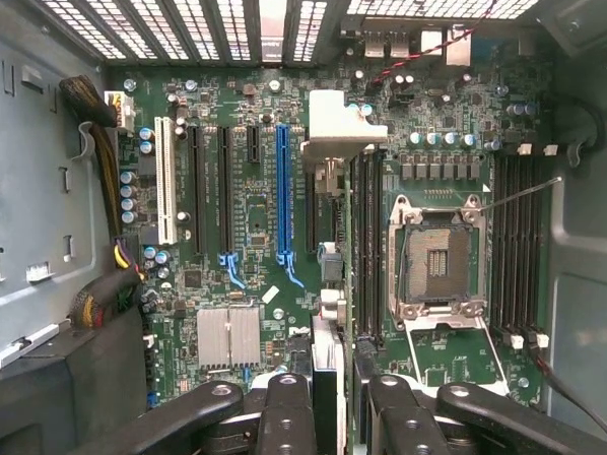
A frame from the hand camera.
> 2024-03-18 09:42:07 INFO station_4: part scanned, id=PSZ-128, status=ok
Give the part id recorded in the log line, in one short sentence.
The part id is PSZ-128.
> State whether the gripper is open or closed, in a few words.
Closed around a thin board
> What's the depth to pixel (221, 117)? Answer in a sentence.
In this image, the depth of pixel (221, 117) is roughly 11.2 inches.
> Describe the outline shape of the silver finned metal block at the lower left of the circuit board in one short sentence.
It is roughly square.
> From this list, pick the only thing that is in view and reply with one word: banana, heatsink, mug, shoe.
Heatsink
